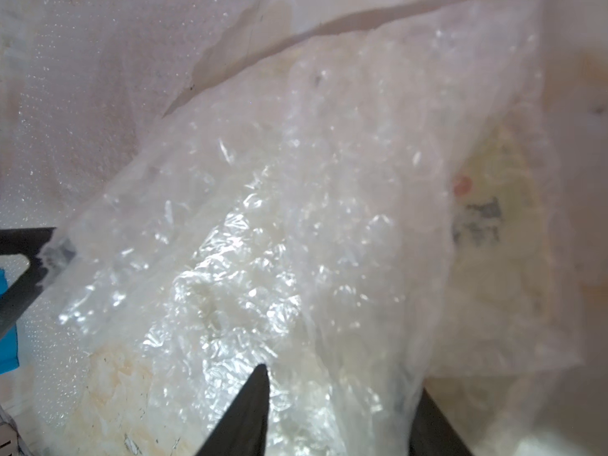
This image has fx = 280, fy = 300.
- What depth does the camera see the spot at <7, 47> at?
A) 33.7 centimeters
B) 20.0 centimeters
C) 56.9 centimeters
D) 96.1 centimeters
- A)
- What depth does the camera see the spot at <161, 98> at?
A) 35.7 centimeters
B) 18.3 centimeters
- B)
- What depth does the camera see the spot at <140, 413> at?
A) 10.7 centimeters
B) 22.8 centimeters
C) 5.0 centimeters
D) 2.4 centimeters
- B)
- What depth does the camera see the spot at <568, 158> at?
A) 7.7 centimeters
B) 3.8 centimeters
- A)
